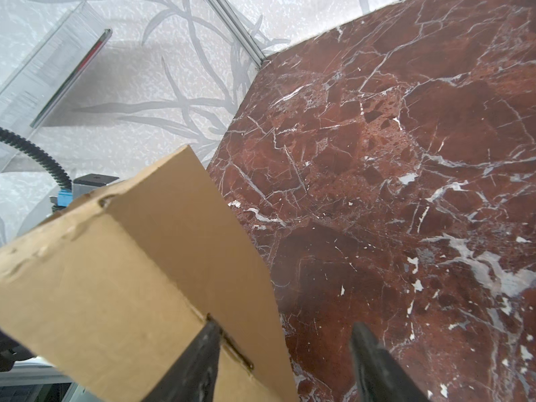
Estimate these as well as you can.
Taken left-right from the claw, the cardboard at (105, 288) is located 2.4 inches to the left.
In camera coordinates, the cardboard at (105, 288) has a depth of 3.1 inches.
